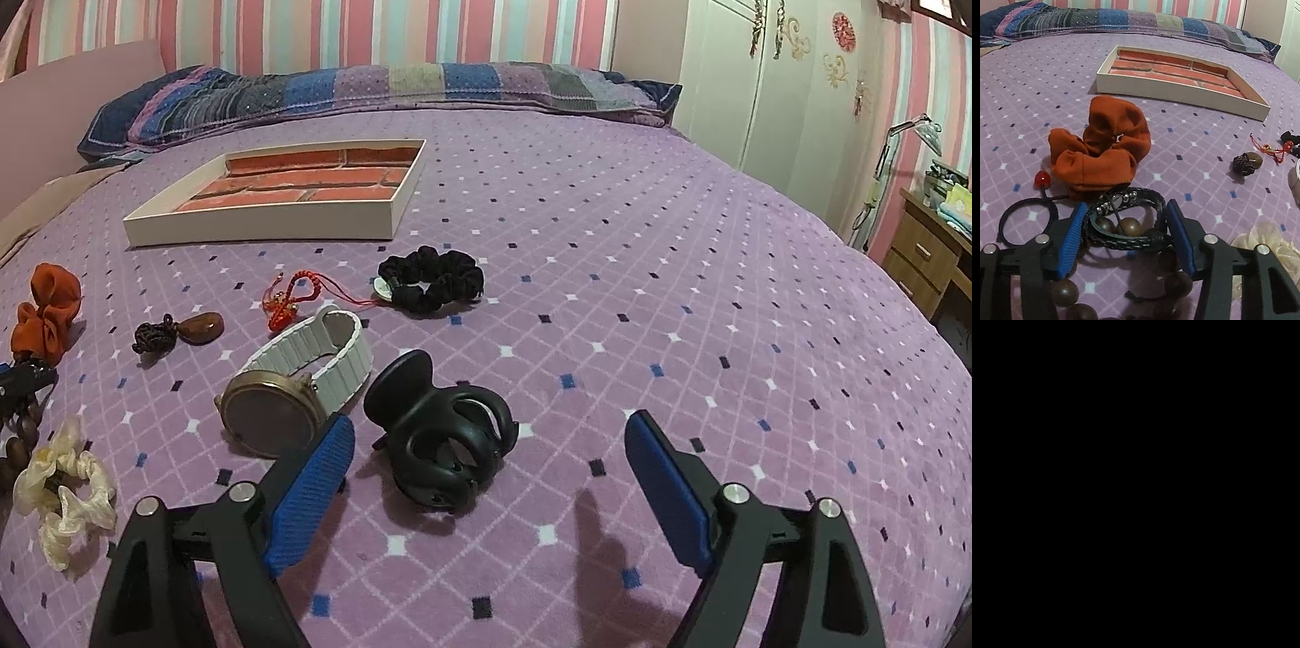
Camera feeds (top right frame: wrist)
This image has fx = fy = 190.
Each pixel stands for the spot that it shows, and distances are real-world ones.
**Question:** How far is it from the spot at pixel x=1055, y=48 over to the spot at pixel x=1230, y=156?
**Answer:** 66.2 cm

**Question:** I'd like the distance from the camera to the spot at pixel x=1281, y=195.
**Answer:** 17.6 cm

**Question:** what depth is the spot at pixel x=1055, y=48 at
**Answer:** 54.1 cm

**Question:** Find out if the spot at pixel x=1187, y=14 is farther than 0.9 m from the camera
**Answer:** yes

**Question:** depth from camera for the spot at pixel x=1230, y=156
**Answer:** 21.8 cm

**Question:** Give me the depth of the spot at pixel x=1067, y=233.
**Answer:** 7.6 cm

